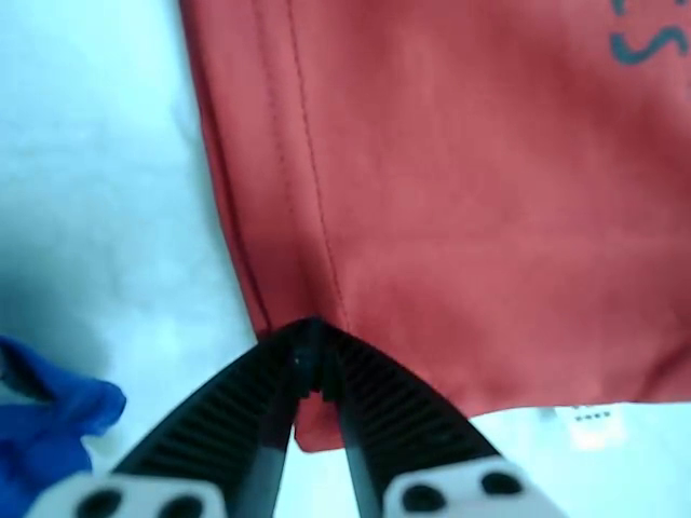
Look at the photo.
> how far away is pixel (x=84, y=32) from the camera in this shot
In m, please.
Maybe 0.099 m.
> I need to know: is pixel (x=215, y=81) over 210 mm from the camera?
nope
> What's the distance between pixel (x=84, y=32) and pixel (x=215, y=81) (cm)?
Roughly 2.7 cm in a straight line.
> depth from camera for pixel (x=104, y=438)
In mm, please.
About 135 mm from the camera.
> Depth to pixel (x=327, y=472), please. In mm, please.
I'd say 142 mm.
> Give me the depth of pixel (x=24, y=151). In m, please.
The depth is 0.108 m.
